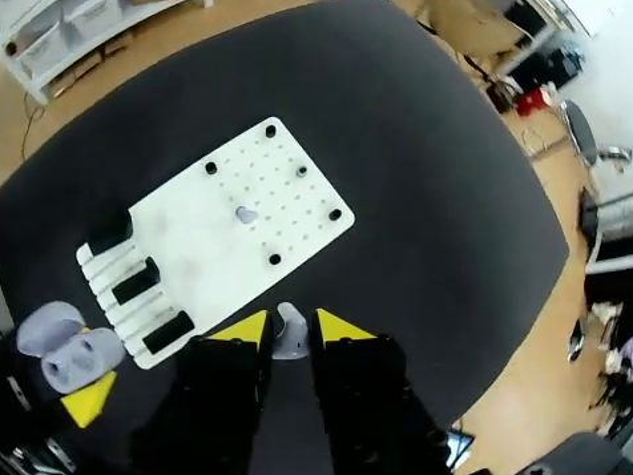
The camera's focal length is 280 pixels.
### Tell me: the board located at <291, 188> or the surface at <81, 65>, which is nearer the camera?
board located at <291, 188>

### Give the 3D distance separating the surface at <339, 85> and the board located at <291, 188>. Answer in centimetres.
16.6

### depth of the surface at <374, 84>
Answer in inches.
13.9

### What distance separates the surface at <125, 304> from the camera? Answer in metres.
0.248

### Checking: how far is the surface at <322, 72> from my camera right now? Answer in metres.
0.339

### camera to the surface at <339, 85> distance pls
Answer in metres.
0.340

